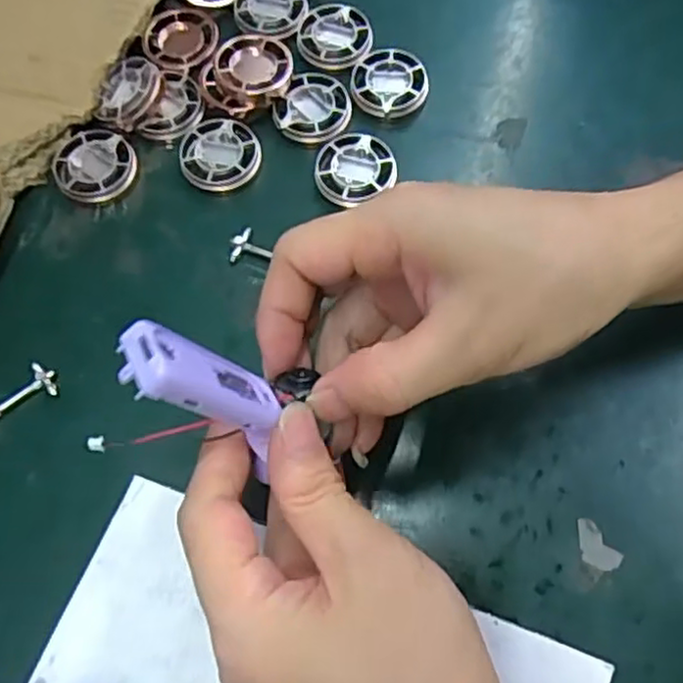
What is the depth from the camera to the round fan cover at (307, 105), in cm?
35.3
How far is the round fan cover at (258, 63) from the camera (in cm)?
35.2
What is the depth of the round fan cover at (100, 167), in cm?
34.7
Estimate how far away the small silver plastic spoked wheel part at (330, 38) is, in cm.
36.6
